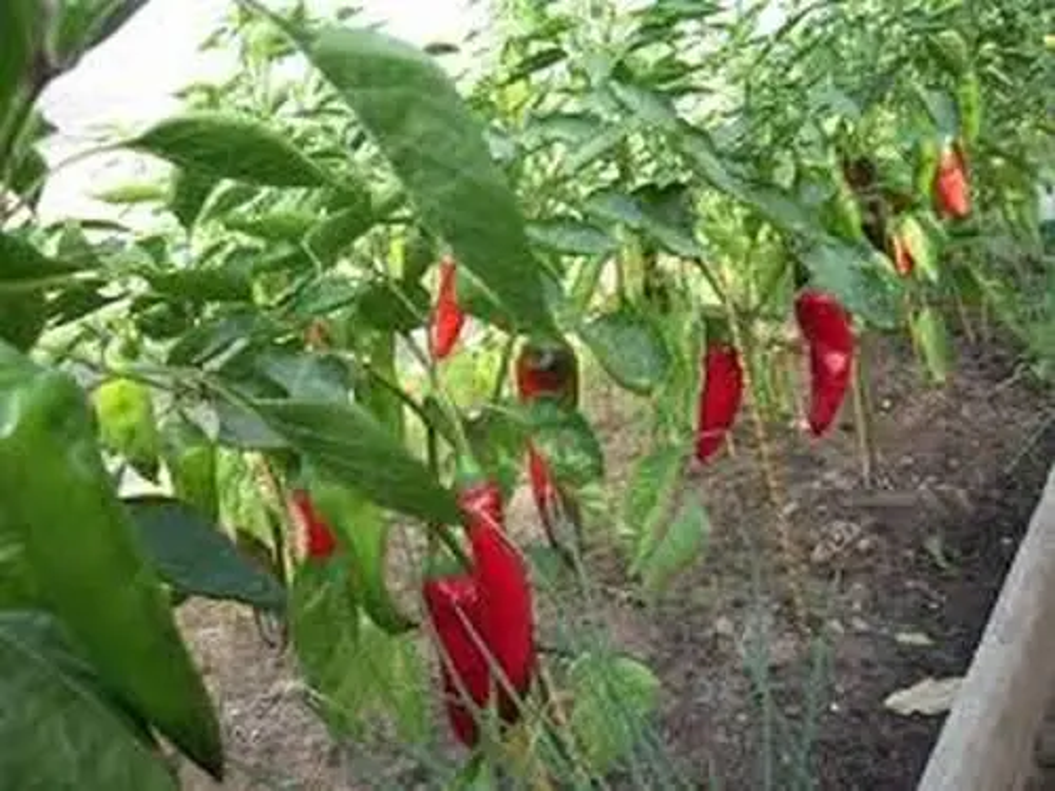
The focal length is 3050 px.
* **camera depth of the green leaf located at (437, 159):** 99.5 centimetres.
